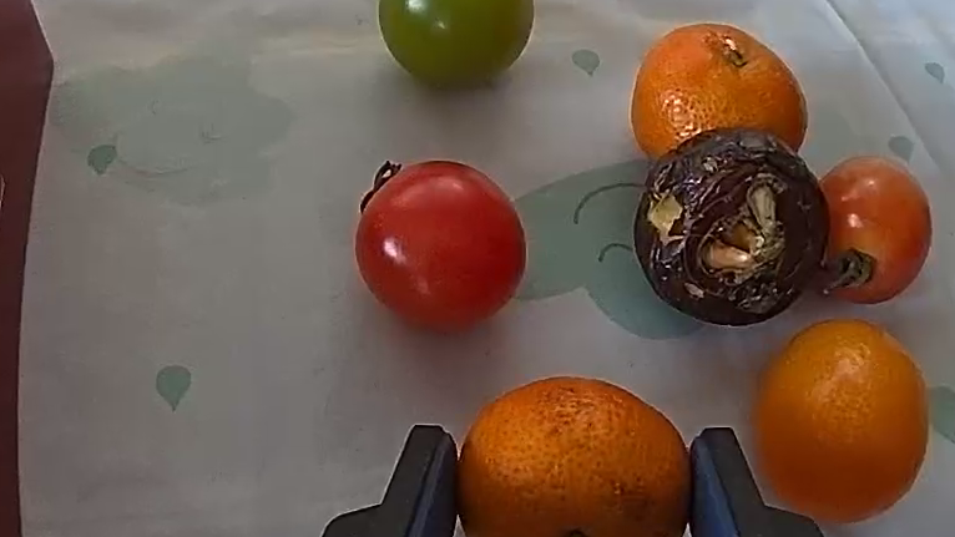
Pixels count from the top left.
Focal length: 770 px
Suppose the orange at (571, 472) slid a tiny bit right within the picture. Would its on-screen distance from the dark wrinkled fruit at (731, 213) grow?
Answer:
No.
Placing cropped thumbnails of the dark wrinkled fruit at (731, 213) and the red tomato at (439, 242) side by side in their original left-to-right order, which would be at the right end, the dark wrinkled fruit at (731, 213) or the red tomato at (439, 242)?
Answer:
The dark wrinkled fruit.
